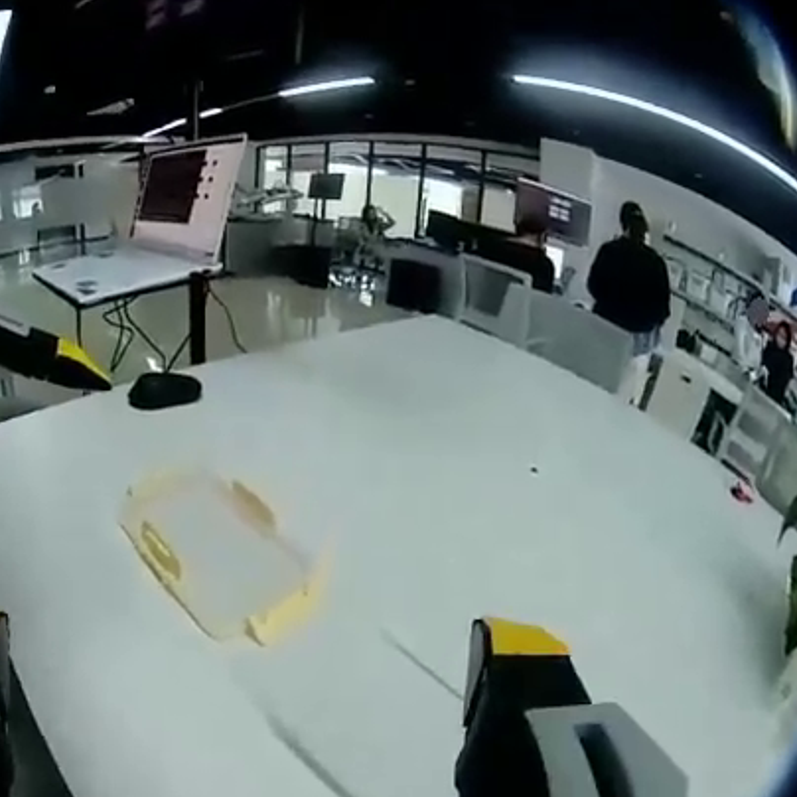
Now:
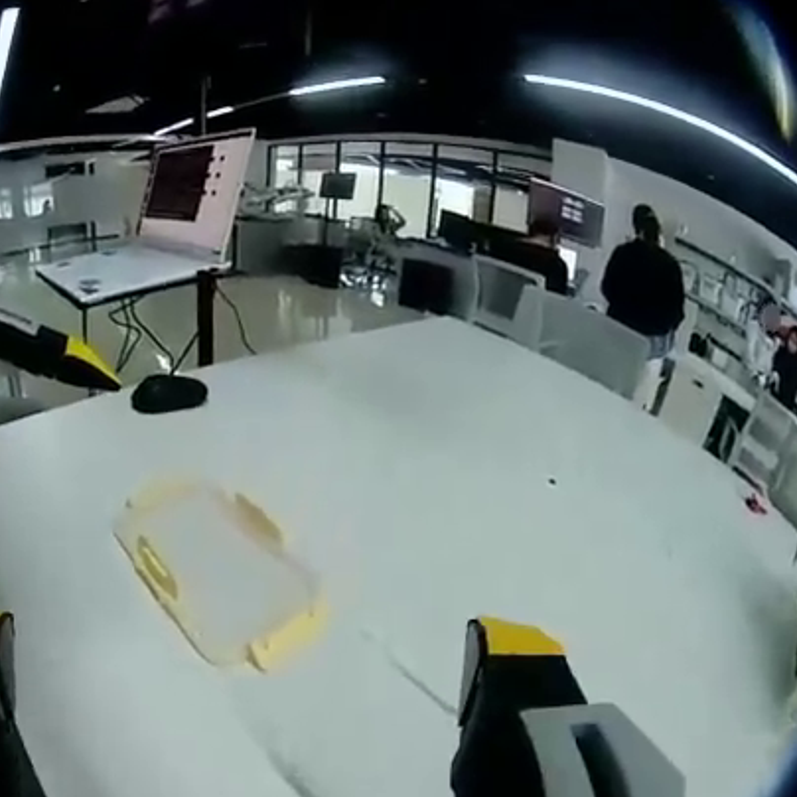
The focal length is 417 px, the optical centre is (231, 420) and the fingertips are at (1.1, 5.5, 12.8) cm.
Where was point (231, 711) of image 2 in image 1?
[232, 682]
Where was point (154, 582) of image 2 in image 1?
[157, 564]
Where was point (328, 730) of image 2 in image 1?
[327, 700]
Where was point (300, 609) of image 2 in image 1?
[295, 588]
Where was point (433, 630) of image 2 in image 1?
[426, 610]
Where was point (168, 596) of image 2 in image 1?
[171, 576]
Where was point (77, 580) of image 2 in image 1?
[82, 566]
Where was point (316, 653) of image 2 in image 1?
[312, 628]
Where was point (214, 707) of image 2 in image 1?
[216, 678]
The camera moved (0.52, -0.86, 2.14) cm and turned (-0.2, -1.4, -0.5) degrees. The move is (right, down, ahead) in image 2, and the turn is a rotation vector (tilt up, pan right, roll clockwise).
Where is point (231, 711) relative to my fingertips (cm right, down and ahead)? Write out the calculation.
In image 1: (232, 682)
Lens distortion: too large to triangulate
Estimated depth ~ 21.4 cm
Right of the camera ~ 0.0 cm
Down from the camera ~ 18.2 cm
From the fingertips = (right, down, depth) - fingertips = (0.0, 18.2, 21.4) - (1.1, 5.5, 12.8) = (-1.1, 12.7, 8.6) cm
Is that point where the fingertips would close? no
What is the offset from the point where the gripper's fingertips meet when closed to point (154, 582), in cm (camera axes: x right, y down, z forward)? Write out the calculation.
In image 1: (157, 564)
Lens distortion: too large to triangulate
Estimated depth ~ 29.4 cm
Right of the camera ~ -5.7 cm
Down from the camera ~ 12.3 cm
From the fingertips = (right, down, depth) - fingertips = (-5.7, 12.3, 29.4) - (1.1, 5.5, 12.8) = (-6.8, 6.8, 16.6) cm
Is that point where the fingertips would close? no
